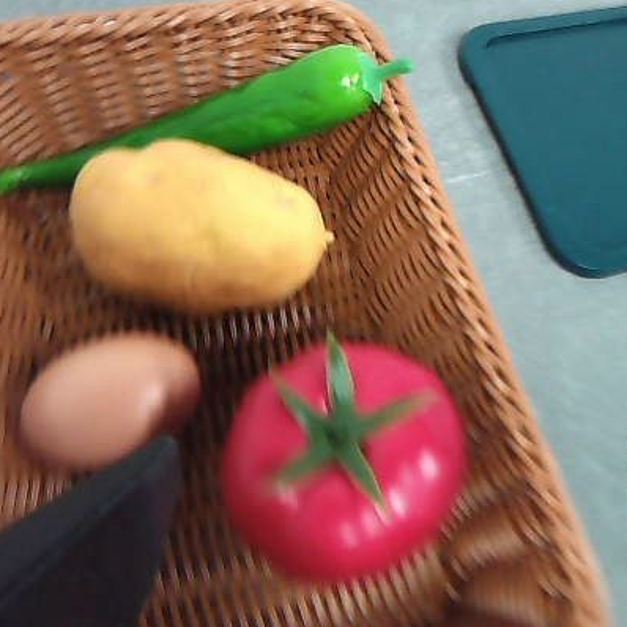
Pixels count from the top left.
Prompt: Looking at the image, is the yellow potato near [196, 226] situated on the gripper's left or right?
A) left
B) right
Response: A

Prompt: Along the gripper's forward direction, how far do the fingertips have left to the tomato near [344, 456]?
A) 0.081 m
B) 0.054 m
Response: A

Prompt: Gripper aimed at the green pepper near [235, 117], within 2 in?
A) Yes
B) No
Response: B

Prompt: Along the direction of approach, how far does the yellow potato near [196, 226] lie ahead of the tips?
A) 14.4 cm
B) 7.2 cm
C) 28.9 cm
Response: A

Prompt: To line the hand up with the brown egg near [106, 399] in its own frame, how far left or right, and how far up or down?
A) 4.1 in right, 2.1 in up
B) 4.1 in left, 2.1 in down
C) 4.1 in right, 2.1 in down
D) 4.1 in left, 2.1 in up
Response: B

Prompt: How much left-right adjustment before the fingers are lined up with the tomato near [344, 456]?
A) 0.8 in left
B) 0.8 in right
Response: A

